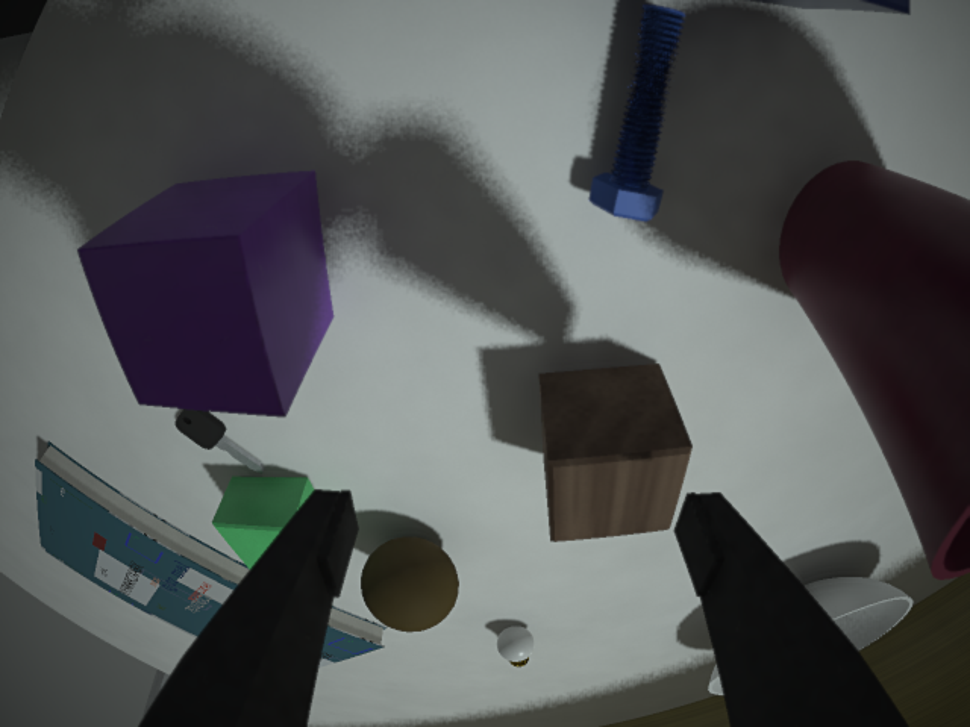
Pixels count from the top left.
Prompt: If the gripper moves 2 centimetres in the direction it points, is it still short of the ball at (409, 583), or not?
Response: Yes.

Prompt: What's the straight-line gap from fingertip to the block at (611, 452)? Write numbers in words.
Response: Three centimetres.

Prompt: Current distance from fingertips to the cup at (896, 329)? Write numbers in words.
Response: Nine centimetres.

